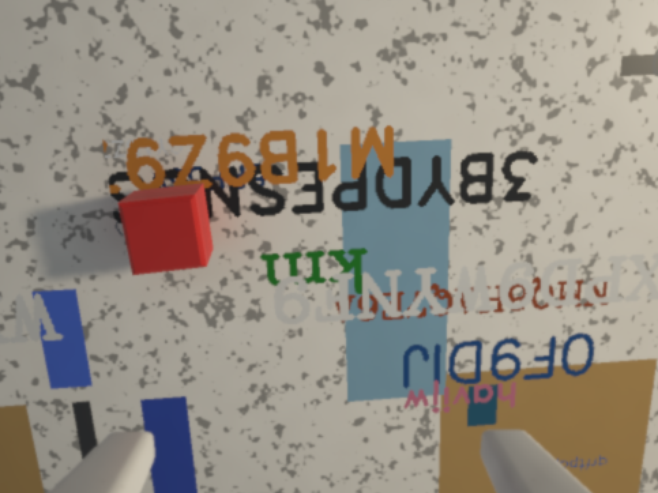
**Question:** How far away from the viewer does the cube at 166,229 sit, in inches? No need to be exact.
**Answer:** 7 in

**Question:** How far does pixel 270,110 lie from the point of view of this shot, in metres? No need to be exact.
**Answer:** 0.19 m

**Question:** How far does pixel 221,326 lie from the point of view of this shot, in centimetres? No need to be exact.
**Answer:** 21 cm

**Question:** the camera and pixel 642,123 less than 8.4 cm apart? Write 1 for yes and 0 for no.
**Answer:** 0

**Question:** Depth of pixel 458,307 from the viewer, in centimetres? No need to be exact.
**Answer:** 22 cm

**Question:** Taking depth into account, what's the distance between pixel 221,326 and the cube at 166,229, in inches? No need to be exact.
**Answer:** 2 in

